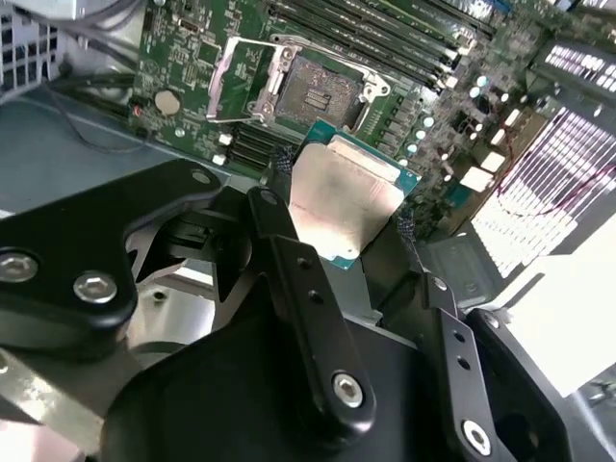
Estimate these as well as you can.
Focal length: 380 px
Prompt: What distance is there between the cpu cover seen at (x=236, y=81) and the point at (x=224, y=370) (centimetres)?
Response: Approx. 28.7 cm.

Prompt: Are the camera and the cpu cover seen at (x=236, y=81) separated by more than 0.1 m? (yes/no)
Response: Yes.

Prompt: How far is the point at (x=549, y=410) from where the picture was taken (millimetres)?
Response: Approx. 86 mm.

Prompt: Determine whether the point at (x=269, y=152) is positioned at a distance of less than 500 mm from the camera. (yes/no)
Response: Yes.

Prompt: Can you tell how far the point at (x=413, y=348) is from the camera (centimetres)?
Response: Approx. 9.0 cm.

